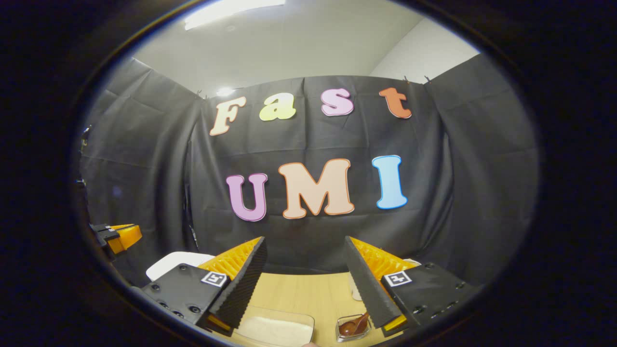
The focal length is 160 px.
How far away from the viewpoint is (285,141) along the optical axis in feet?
2.820

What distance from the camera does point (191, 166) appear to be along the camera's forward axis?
78.7cm

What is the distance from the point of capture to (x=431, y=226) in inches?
24.35

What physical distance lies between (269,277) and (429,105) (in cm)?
172.9

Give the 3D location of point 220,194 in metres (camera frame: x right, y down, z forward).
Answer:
(-0.526, 0.123, 0.813)

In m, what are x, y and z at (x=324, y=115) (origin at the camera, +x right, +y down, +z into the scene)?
(0.101, -0.439, 0.905)

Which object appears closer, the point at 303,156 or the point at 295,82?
the point at 303,156

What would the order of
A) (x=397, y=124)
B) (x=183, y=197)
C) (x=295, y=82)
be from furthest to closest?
(x=295, y=82) → (x=397, y=124) → (x=183, y=197)

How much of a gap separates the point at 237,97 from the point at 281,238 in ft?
3.828

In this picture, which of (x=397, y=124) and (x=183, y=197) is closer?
(x=183, y=197)

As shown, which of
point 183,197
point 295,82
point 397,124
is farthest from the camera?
point 295,82

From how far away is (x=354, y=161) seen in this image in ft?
2.655

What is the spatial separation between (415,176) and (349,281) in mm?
709

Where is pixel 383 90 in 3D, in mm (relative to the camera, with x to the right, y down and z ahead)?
(587, -766, 933)

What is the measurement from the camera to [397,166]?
758 millimetres

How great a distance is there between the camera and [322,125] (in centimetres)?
88.5

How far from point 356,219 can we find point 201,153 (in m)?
1.042

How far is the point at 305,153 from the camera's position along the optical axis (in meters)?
0.840

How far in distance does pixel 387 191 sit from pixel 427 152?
41.5cm

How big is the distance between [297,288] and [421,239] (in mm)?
705

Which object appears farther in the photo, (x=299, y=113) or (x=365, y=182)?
(x=299, y=113)

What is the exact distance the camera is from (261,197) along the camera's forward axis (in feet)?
2.642

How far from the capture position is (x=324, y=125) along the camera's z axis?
0.885 metres
